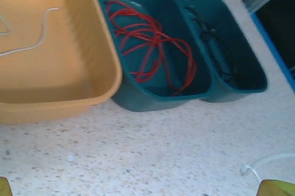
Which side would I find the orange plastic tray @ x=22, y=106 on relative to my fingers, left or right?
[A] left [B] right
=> A
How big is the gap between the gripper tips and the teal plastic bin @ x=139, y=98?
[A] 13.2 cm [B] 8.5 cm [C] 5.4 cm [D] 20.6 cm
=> D
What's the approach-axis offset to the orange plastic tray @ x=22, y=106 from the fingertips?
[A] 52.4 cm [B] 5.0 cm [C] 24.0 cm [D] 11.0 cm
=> D
